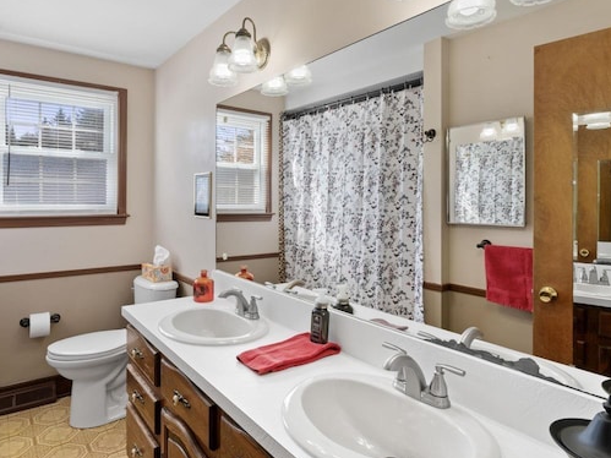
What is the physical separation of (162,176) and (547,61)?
2.59 meters

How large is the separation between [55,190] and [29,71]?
80cm

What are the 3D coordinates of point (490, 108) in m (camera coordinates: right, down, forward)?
(0.51, -0.34, 1.19)

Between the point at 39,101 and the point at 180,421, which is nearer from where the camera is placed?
the point at 180,421

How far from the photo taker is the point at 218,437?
1169mm

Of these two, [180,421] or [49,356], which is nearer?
[180,421]

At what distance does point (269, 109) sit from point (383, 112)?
0.70 meters

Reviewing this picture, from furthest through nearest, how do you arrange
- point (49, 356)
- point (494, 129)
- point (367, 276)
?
point (49, 356) > point (367, 276) > point (494, 129)

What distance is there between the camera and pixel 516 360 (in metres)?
1.12

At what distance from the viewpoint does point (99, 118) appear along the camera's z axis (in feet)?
9.56

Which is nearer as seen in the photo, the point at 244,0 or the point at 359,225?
the point at 359,225

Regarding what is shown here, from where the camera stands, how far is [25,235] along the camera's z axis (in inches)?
103

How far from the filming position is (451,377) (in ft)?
3.79

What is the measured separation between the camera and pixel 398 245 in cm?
146

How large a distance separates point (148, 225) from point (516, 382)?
280cm

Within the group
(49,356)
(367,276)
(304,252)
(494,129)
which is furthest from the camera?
(49,356)

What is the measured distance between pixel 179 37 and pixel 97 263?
170cm

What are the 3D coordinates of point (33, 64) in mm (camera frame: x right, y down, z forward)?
(-1835, -1110, 2612)

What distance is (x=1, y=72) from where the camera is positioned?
2.49 meters

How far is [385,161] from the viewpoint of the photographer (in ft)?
4.88

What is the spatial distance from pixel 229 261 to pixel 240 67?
102cm

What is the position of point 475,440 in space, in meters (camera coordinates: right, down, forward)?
(0.37, 0.46, 0.90)

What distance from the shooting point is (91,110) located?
9.42 feet
